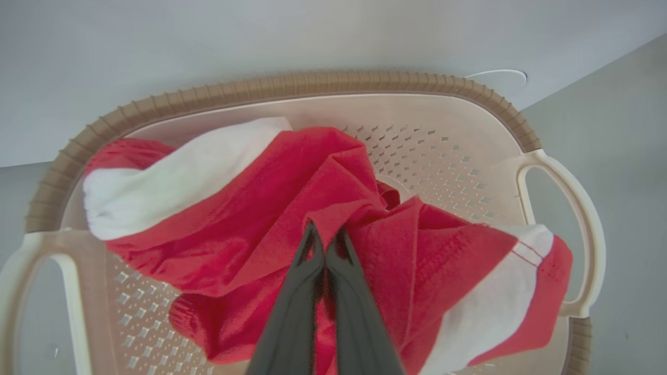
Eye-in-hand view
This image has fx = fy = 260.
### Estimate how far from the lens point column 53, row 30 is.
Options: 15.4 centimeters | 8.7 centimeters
8.7 centimeters

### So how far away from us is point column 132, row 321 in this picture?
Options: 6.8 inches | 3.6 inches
6.8 inches

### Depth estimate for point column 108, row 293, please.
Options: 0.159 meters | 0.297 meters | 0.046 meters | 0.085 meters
0.159 meters

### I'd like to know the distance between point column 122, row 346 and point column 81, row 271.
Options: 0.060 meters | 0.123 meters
0.060 meters

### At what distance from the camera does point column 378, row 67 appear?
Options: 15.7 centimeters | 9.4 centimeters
15.7 centimeters

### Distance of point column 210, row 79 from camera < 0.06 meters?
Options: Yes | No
No

